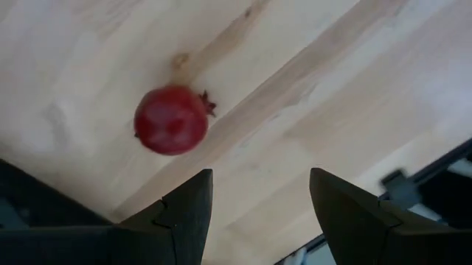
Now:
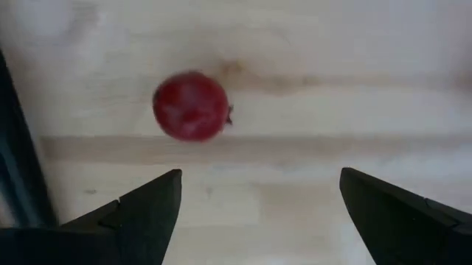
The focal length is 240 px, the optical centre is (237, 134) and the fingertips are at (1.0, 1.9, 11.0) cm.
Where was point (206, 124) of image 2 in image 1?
[191, 125]
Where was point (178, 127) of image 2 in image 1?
[173, 145]
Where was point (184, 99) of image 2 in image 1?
[157, 121]
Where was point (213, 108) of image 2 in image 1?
[184, 109]
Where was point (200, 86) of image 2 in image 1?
[160, 101]
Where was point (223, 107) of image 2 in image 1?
[193, 102]
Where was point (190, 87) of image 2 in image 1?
[154, 108]
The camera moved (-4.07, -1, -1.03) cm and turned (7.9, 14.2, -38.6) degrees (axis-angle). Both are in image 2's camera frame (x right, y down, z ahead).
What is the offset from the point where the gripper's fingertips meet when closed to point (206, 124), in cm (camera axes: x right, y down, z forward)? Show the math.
Same point in image 1: (191, 125)
Lens distortion: small
Corrected for the turn = (191, 125) rotated by (-7.9, -14.2, 38.6) degrees = (136, 107)
Parallax in x = 136 - 206 = -70 px
Pixels from centre = 136 - 237 = -101 px
Depth = (focal length * move right - pixels from centre * move ahead) / parallax = (240 * (-4.07) - (-101) * (-1.03)) / (-70) = (-976.8 - 104.03) / (-70) = -1080.83 / (-70) = 15.4 cm
Right of the camera = (x - centre x) * depth / focal length = (206 - 237) * 15.4 / 240 = -2.0 cm
Down from the camera = (y - centre y) * depth / focal length = (124 - 134) * 15.4 / 240 = -0.6 cm
From the fingertips = (right, down, depth) - fingertips = (-2.0, -0.6, 15.4) - (1.0, 1.9, 11.0) = (-3.0, -2.5, 4.4) cm
Between the fingers? no
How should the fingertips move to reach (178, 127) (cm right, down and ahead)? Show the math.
Same point in image 1: (173, 145)
Lens distortion: small
Corrected for the turn = (173, 145) rotated by (-7.9, -14.2, 38.6) degrees = (104, 111)
Parallax in x = 104 - 178 = -74 px
Pixels from centre = 104 - 237 = -133 px
Depth = (focal length * move right - pixels from centre * move ahead) / parallax = (240 * (-4.07) - (-133) * (-1.03)) / (-74) = (-976.8 - 136.99) / (-74) = -1113.79 / (-74) = 15.1 cm
Right of the camera = (x - centre x) * depth / focal length = (178 - 237) * 15.1 / 240 = -3.7 cm
Down from the camera = (y - centre y) * depth / focal length = (127 - 134) * 15.1 / 240 = -0.4 cm
From the fingertips = (right, down, depth) - fingertips = (-3.7, -0.4, 15.1) - (1.0, 1.9, 11.0) = (-4.7, -2.3, 4.1) cm
Between the fingers? no
